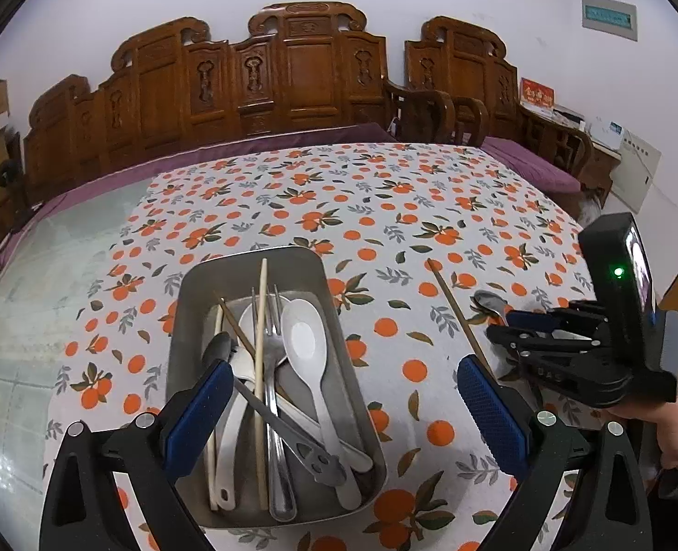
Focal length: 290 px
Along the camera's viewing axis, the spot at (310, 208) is 40.1cm out.
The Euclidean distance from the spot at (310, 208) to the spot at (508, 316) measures 29.4cm.
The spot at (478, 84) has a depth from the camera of 110.8cm.
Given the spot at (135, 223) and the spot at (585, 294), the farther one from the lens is the spot at (135, 223).
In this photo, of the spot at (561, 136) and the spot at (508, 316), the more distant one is the spot at (561, 136).
